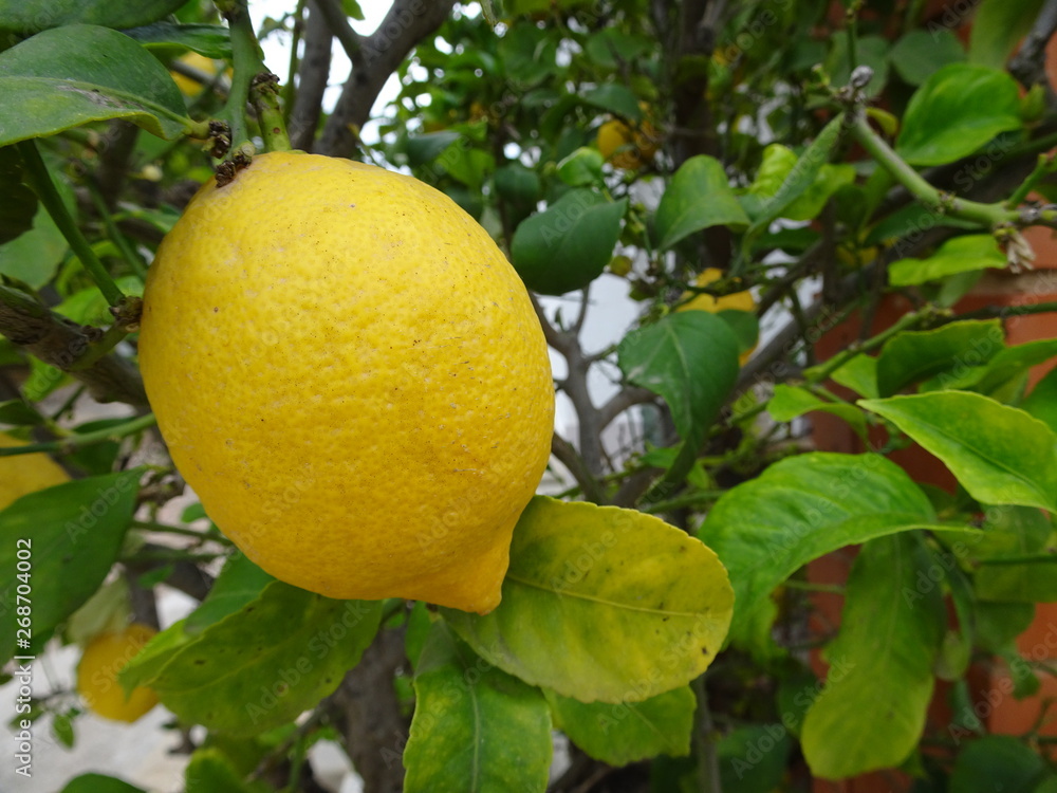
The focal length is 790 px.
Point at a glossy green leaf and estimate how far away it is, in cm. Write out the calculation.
Location: (603, 604)
Edge pixels: (442, 610), (731, 606)
Apparent size = √((731 - 442)² + (610 - 606)²) = 289 px
Real size ≈ 6.4 cm
Distance = focal length × real size / apparent size = 790 × 6.4 / 289 = 17.5 cm
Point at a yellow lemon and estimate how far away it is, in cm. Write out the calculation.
Location: (349, 381)
Edge pixels: (232, 184), (488, 609)
Apparent size = √((488 - 232)² + (609 - 184)²) = 496 px
Real size ≈ 9.1 cm
Distance = focal length × real size / apparent size = 790 × 9.1 / 496 = 14.5 cm
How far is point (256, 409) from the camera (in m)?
0.140
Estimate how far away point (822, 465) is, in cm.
21.3
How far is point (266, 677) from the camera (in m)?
0.189
